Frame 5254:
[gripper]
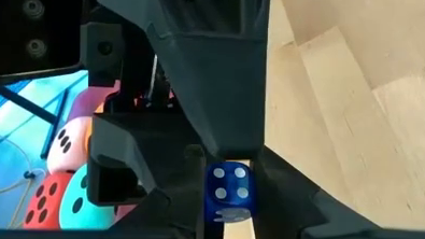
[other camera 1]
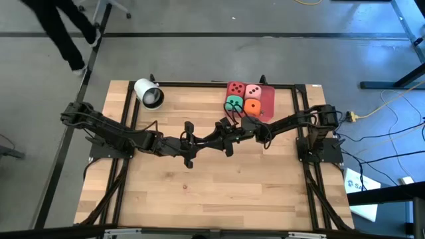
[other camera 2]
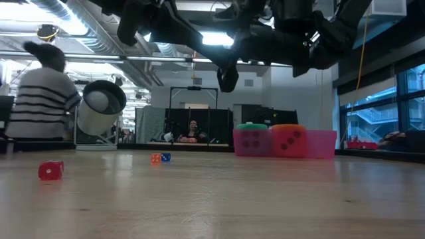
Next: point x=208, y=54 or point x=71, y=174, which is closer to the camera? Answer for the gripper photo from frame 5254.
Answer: Point x=208, y=54.
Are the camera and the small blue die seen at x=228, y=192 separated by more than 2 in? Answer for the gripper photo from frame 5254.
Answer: Yes.
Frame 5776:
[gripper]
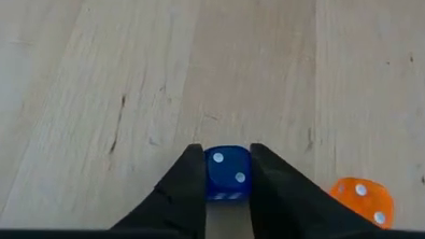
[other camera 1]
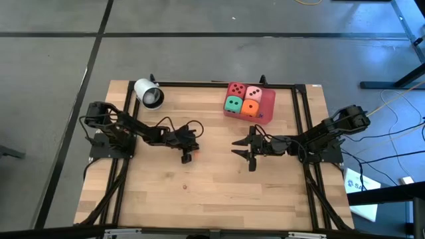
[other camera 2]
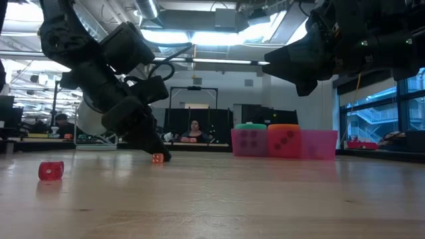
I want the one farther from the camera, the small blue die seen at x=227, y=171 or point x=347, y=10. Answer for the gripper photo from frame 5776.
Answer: Point x=347, y=10.
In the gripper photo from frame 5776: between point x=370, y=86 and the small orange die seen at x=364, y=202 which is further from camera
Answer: Point x=370, y=86.
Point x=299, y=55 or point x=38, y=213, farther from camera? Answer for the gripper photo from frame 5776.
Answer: Point x=299, y=55.
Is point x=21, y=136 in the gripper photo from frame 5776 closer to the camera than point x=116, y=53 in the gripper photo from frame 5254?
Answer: Yes.
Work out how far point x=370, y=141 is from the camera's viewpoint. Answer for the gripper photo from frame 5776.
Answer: 5.0 in.
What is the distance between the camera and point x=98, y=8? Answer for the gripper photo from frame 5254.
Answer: 5.9 in.
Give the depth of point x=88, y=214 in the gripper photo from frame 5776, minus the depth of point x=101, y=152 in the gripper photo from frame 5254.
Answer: -2.3 in.
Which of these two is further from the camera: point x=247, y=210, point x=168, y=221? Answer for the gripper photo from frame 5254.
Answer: Point x=247, y=210.
